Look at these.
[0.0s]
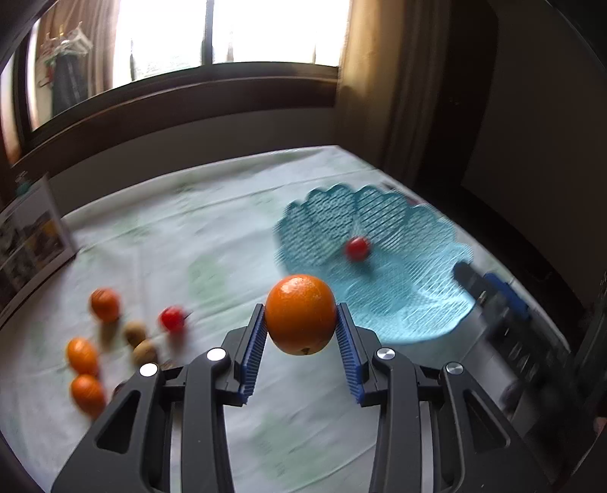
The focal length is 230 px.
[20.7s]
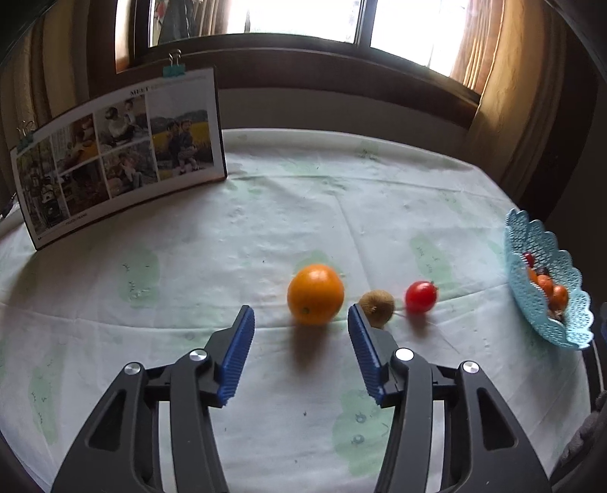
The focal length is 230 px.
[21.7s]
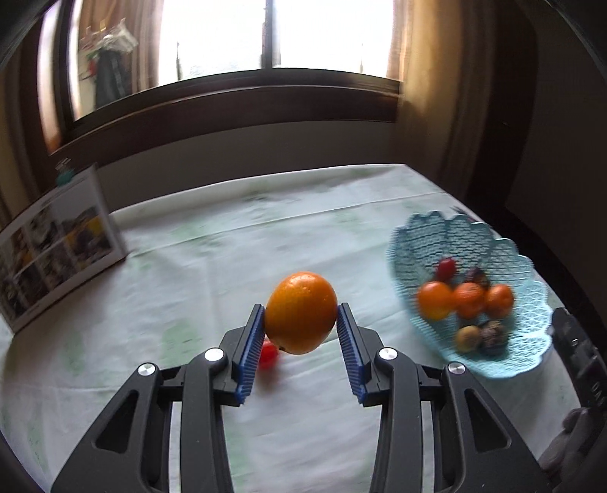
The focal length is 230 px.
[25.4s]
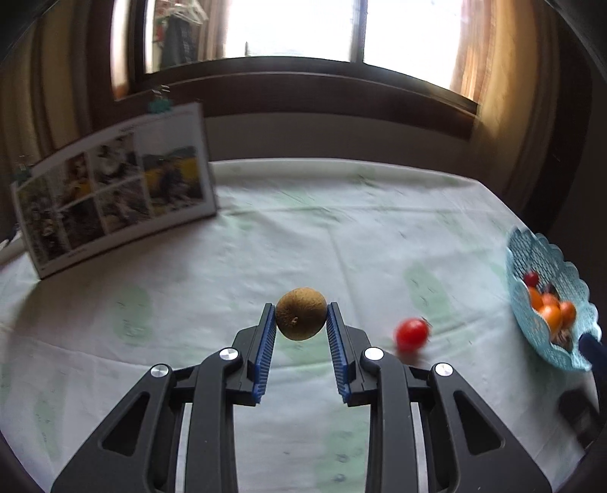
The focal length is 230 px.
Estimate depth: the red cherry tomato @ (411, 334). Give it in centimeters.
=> 14.7
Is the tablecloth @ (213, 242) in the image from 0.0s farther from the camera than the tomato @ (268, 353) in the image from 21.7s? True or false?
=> true
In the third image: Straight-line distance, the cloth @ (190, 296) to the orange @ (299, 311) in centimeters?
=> 16.7
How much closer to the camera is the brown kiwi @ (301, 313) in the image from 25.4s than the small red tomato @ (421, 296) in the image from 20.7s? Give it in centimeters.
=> 4.7
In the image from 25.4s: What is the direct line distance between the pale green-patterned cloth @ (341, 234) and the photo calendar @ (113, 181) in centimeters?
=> 26.7
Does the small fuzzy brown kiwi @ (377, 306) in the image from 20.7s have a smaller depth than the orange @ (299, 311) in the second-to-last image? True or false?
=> false
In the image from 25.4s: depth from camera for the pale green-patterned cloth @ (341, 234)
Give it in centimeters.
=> 25.1
